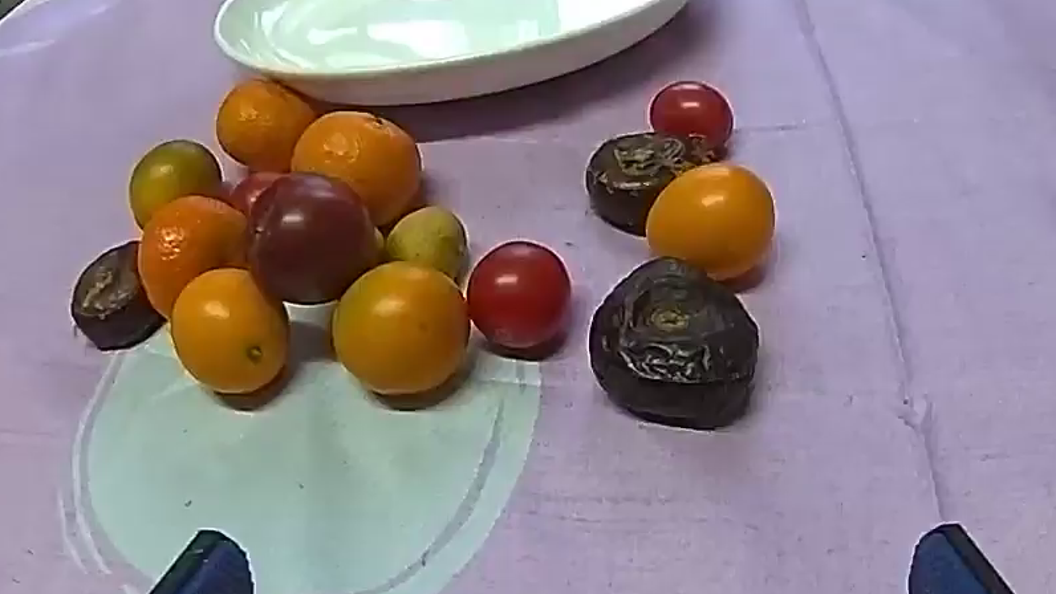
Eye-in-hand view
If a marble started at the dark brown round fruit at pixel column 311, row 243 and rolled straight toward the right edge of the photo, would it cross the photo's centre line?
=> yes
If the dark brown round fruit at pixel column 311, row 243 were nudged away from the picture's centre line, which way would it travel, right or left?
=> left
